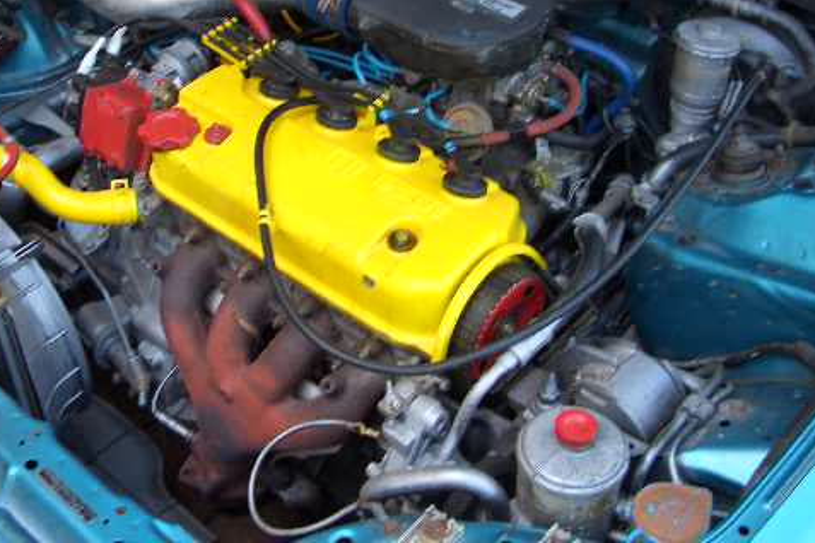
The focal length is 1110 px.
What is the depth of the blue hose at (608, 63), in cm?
137.0
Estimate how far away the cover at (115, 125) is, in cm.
121.5
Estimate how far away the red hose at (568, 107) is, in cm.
123.2
